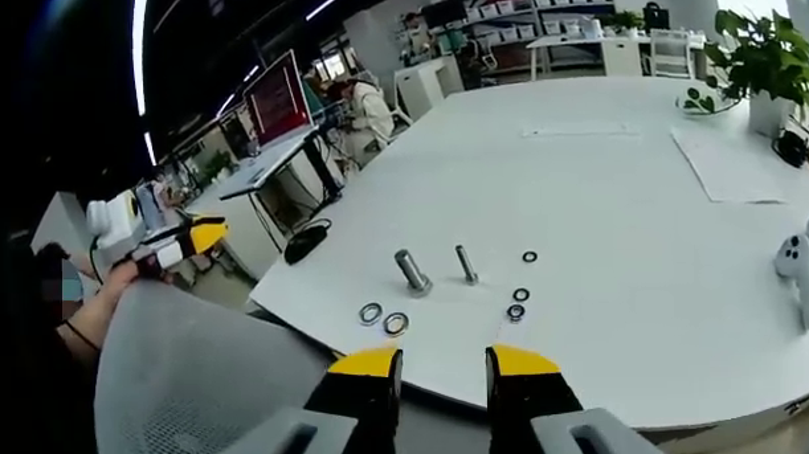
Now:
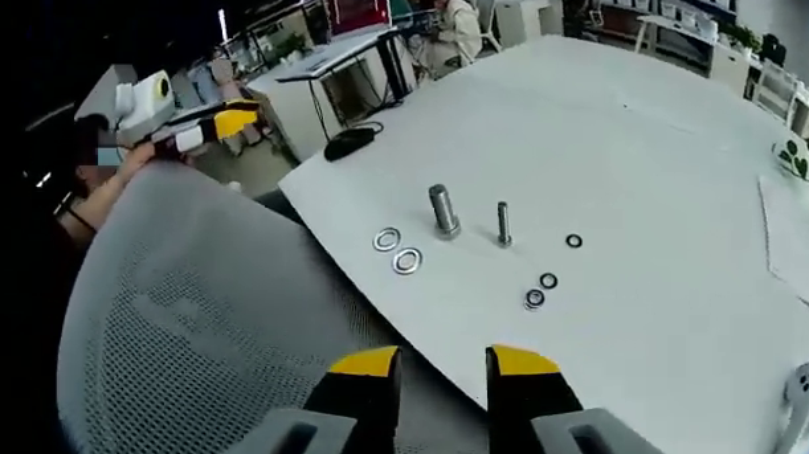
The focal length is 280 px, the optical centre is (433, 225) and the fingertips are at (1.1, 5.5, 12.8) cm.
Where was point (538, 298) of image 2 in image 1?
[518, 311]
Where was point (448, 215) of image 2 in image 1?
[416, 274]
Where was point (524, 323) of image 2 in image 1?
[513, 335]
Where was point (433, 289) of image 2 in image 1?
[426, 339]
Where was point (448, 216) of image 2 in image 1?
[417, 275]
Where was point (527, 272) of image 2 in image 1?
[500, 295]
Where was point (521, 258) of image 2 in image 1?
[490, 288]
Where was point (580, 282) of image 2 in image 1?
[549, 289]
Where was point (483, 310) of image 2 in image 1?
[473, 340]
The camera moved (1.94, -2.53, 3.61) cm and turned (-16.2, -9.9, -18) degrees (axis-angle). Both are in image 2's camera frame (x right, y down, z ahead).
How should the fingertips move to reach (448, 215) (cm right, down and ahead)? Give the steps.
Same point in image 1: (416, 274)
Lens distortion: small
With the camera's turn undone = (416, 274) rotated by (16.2, 9.9, 18) degrees = (462, 195)
Parallax in y = 195 - 215 = -20 px
Pixels from centre = 195 - 225 = -30 px
Depth = (focal length · move down - pixels from centre · move ahead) / parallax = (280 · (-2.53) - (-30) · 3.61) / (-20) = (-708.4 - (-108.3)) / (-20) = -600.1 / (-20) = 30.0 cm
Right of the camera = (x - centre x) · depth / focal length = (448 - 433) · 30.0 / 280 = 1.6 cm
Down from the camera = (y - centre y) · depth / focal length = (215 - 225) · 30.0 / 280 = -1.1 cm
Offset = (right, down, depth) - fingertips = (1.6, -1.1, 30.0) - (1.1, 5.5, 12.8) = (0.5, -6.6, 17.2) cm
Is that point where the fingertips would close? no
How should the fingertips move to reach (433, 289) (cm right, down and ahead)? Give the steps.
Same point in image 1: (426, 339)
Lens distortion: too large to triangulate
Estimated depth ≈ 28.9 cm
Right of the camera = (x - centre x) · depth / focal length = (433 - 433) · 28.9 / 280 = 0.0 cm
Down from the camera = (y - centre y) · depth / focal length = (289 - 225) · 28.9 / 280 = 6.6 cm
Offset = (right, down, depth) - fingertips = (0.0, 6.6, 28.9) - (1.1, 5.5, 12.8) = (-1.1, 1.1, 16.1) cm
Is that point where the fingertips would close? no
